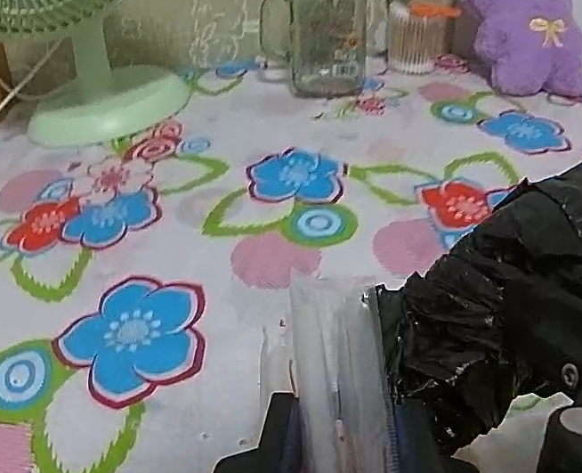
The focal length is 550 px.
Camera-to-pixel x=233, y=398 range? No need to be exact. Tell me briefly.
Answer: Close to 25 cm.
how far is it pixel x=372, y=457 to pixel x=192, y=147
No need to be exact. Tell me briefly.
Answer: The distance is about 39 cm.
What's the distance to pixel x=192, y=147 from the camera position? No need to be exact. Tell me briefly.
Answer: Looks like 46 cm.
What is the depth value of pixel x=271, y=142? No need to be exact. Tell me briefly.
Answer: 46 cm or so.
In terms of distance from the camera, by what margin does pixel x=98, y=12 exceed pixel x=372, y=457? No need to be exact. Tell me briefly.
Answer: Roughly 31 cm.
